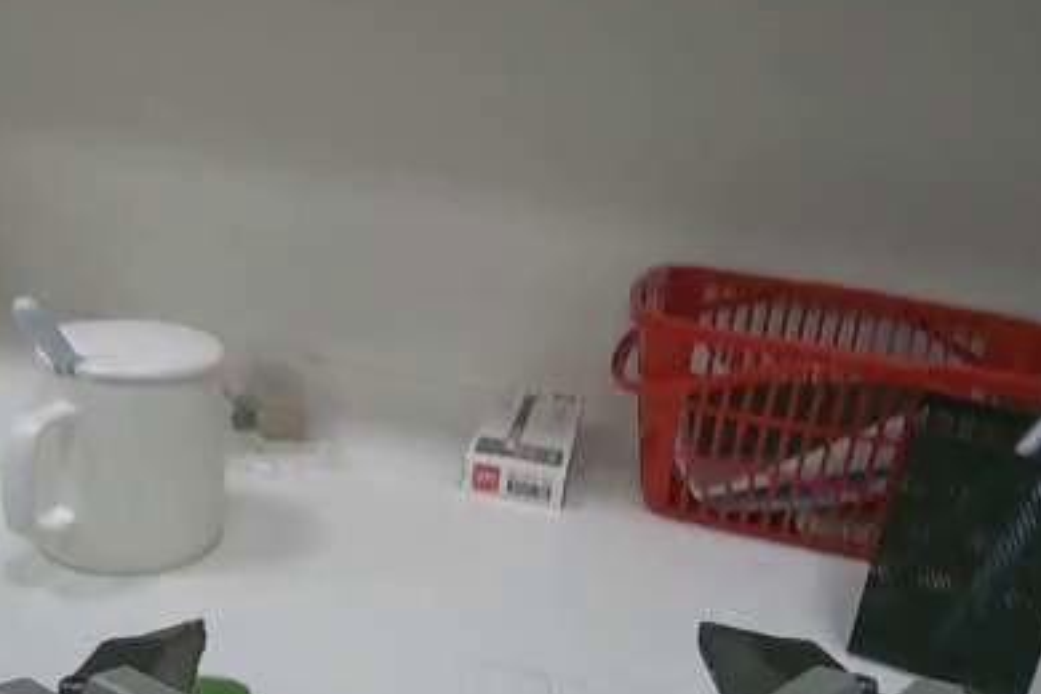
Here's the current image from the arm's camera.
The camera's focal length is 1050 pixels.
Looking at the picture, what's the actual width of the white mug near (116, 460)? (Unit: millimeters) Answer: approx. 99 millimeters
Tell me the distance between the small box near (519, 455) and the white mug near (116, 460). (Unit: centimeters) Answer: approx. 23.6 centimeters
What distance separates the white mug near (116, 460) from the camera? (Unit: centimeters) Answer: approx. 44.7 centimeters
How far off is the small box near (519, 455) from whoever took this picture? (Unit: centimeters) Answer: approx. 59.0 centimeters
